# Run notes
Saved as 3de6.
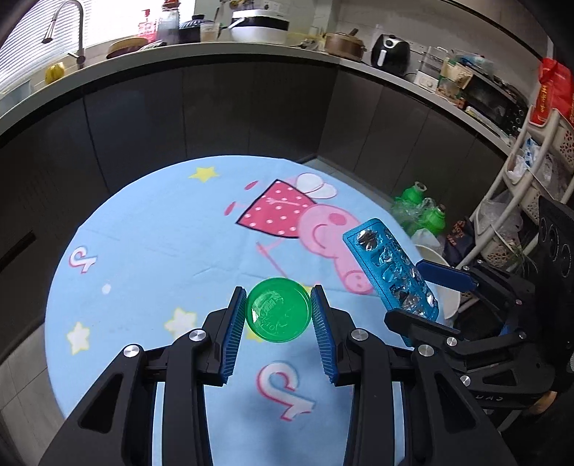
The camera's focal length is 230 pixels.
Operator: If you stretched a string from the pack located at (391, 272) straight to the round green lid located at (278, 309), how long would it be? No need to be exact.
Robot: approx. 9 centimetres
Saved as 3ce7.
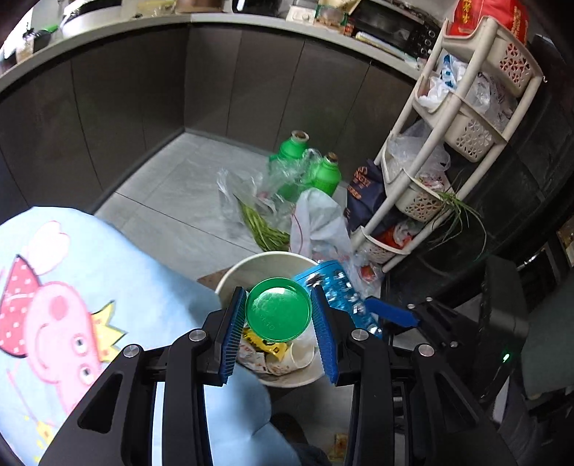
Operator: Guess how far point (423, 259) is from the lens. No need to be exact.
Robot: approx. 75 centimetres
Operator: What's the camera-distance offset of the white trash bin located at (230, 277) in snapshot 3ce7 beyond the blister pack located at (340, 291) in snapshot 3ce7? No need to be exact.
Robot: approx. 10 centimetres
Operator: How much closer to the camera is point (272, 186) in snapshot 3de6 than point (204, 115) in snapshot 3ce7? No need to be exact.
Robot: 76 centimetres
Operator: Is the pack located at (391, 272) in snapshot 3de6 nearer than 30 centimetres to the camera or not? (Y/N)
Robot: Y
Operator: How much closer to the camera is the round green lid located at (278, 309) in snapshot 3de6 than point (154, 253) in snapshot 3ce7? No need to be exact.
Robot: 65 centimetres
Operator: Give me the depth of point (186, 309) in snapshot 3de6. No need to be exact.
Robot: approx. 21 centimetres
